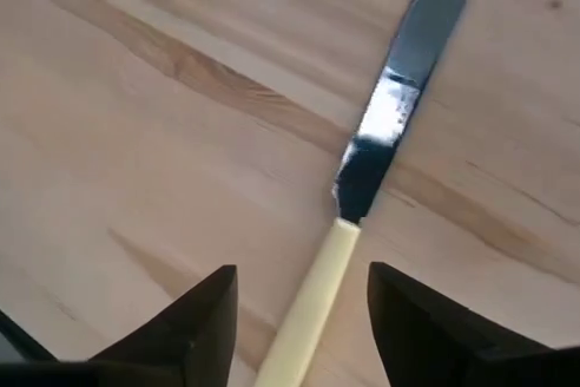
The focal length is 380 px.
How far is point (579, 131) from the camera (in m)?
0.110
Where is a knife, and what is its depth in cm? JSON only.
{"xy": [311, 308], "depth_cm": 16.0}
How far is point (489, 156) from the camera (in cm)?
12.1
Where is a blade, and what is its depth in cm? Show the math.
Location: (354, 198)
Opposite edges: (371, 95), (412, 113)
Size in the image = √((412 - 371)² + (113 - 95)²) = 45 px
Physical size ≈ 1.5 cm
Distance from the camera = focal length × physical size / size in the image = 380 × 1.5 / 45 = 12.7 cm
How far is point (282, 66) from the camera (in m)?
0.141
